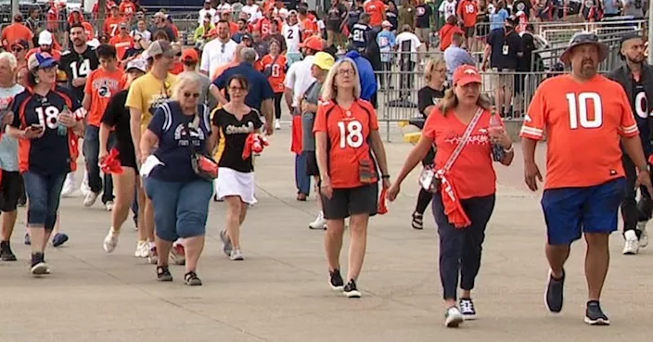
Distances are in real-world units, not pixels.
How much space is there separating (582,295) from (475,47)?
93.2 feet

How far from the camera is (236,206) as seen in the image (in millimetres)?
14839

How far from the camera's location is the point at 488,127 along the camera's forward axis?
11869 millimetres

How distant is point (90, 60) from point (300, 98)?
3.04 meters

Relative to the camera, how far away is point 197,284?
44.9 ft

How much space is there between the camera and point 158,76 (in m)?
14.8

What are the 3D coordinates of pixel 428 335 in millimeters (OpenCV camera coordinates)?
(650, 1057, 11454)

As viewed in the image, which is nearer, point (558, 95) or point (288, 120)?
point (558, 95)

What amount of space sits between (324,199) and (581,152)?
2.25 m

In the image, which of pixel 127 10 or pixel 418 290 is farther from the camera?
pixel 127 10

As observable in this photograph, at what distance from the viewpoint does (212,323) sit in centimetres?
1184

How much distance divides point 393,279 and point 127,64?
3998 mm

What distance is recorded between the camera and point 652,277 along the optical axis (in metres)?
14.3

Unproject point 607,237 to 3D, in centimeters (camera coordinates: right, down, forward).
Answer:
(182, 43, 1167)

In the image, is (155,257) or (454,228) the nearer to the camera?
(454,228)

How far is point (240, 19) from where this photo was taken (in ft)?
138

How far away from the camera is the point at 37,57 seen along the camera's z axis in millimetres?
14557

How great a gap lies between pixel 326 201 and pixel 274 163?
36.9 feet

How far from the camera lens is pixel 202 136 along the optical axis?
1353 cm

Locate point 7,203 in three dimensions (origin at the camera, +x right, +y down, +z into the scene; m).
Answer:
(-2.63, 0.27, 14.68)

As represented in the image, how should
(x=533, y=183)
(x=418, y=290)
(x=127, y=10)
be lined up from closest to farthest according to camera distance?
(x=533, y=183)
(x=418, y=290)
(x=127, y=10)

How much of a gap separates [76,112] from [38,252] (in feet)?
5.30

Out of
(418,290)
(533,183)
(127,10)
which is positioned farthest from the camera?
(127,10)
